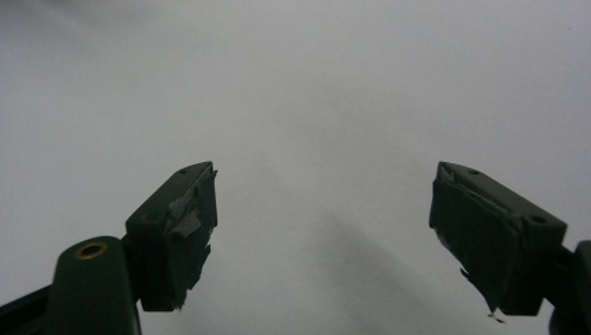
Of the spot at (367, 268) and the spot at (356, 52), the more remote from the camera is the spot at (356, 52).
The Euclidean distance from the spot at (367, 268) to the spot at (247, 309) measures 56 mm.
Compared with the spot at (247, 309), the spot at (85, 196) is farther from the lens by 35 mm.
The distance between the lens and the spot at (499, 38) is 203 mm.
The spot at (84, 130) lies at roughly 191 mm from the camera.
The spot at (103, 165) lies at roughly 177 mm from the camera.
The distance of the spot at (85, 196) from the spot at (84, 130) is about 49 mm.
